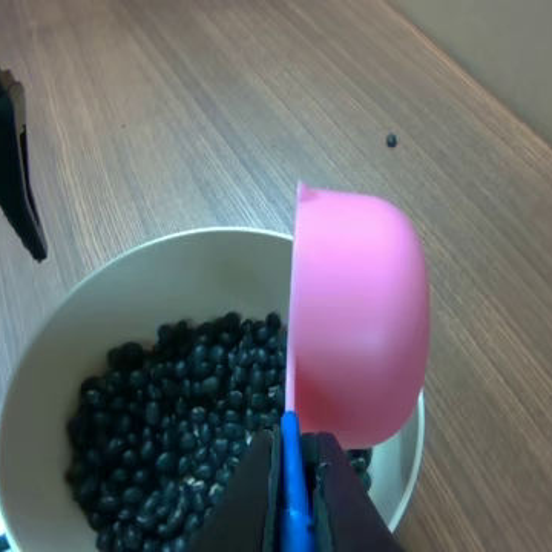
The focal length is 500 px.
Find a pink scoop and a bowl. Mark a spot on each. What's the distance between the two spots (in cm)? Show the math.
Pink scoop: pixel (358, 304), depth ≈ 12.3 cm
Bowl: pixel (204, 273), depth ≈ 25.8 cm
Offset across the image ≈ 6.3 cm
Depth offset = 25.8 - 12.3 = 13.5 cm
Total distance = √(offset across the image² + depth offset²) = √(6.3² + 13.5²) = 14.9 cm
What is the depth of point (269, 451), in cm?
8.3
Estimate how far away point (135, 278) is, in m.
0.242
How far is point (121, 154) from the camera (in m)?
0.424
